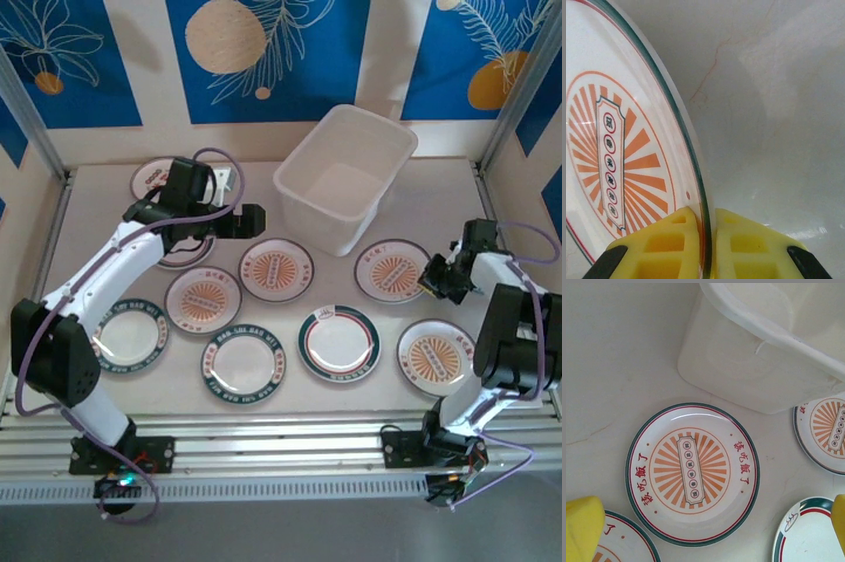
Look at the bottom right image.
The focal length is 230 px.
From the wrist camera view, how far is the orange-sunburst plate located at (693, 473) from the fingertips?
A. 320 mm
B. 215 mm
B
